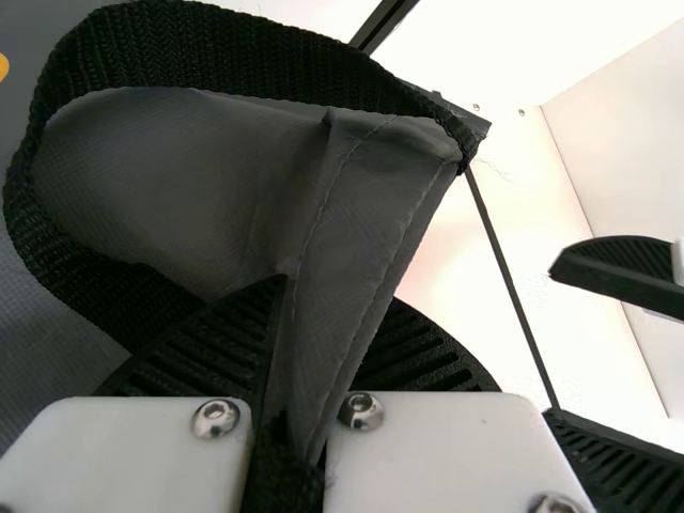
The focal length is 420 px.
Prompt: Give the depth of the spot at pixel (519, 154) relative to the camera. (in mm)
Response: It's 686 millimetres away.

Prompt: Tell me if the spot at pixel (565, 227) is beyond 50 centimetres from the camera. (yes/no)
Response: Yes.

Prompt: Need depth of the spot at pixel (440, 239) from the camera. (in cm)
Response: About 51.0 centimetres.

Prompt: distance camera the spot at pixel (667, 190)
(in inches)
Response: Maybe 26.2 inches.

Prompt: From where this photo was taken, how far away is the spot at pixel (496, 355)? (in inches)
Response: Maybe 19.8 inches.

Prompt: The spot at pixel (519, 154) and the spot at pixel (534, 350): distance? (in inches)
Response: Estimated: 12.7 inches.

